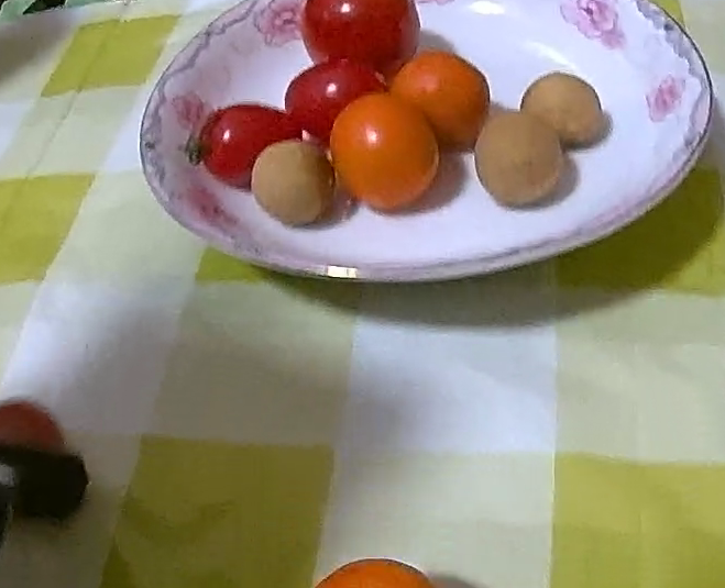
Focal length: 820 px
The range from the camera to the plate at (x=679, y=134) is 0.231 meters.
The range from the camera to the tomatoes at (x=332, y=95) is 0.264 meters.
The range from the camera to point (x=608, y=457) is 0.197 meters.
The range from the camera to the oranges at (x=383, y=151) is 0.239 meters.
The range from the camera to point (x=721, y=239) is 0.240 meters.
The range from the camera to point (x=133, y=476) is 0.214 meters.
